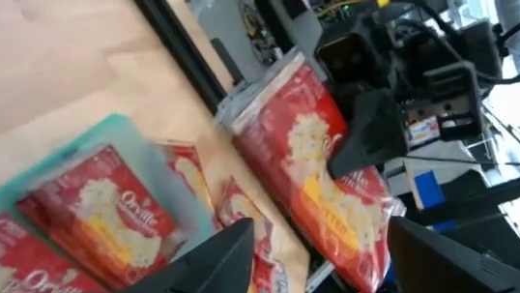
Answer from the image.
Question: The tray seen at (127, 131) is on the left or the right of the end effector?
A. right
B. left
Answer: B

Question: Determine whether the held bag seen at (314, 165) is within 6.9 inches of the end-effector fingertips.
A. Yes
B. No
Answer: A

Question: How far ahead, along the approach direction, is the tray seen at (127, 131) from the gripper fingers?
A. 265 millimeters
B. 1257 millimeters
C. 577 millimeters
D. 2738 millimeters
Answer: A

